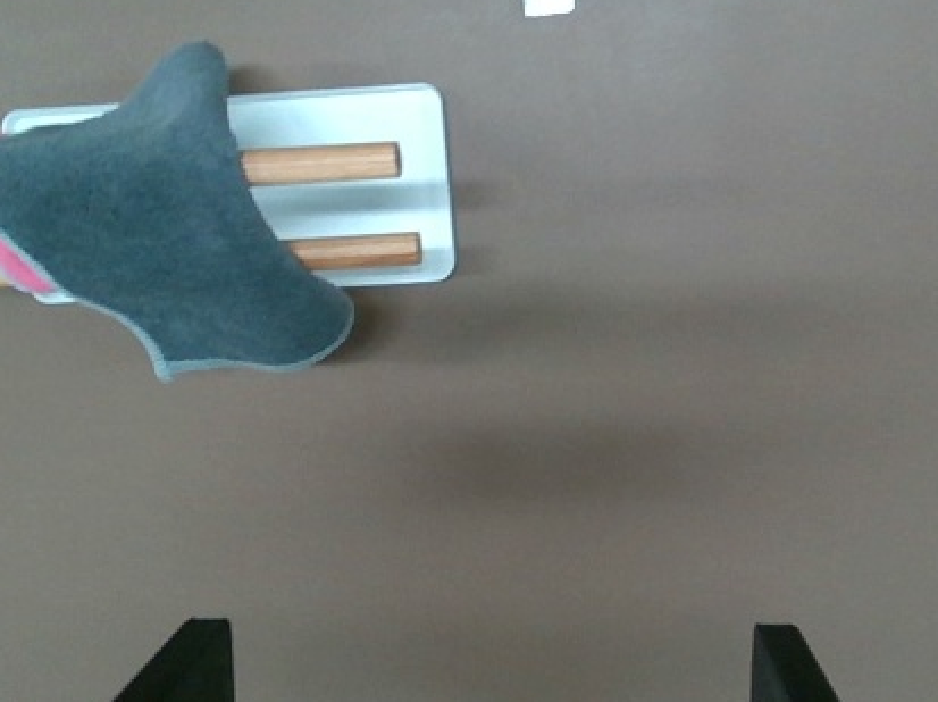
**Is the white tray seen at (364, 110) located right or left of the gripper in the camera view?**
left

**Would moving the gripper ahead by 700 millimeters carry its fingertips past the white tray seen at (364, 110)?**
yes

